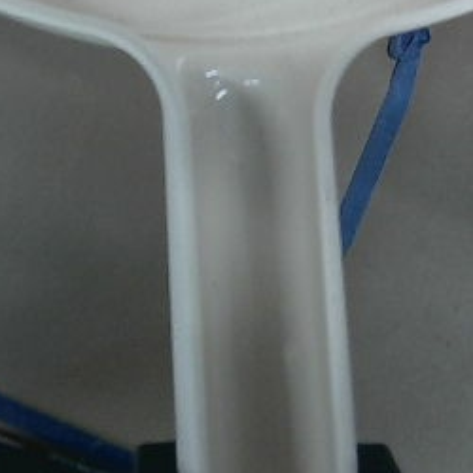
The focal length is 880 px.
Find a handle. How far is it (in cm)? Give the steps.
Location: (267, 441)
Opposite edges: (174, 346), (346, 339)
Apparent span = √((346 - 174)² + (346 - 339)²) = 172 px
True span ≈ 3.1 cm
Depth = focal length · true span / apparent span = 880 · 3.1 / 172 = 15.9 cm
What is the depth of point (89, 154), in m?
0.359
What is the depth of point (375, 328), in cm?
35.0
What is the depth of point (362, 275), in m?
0.352
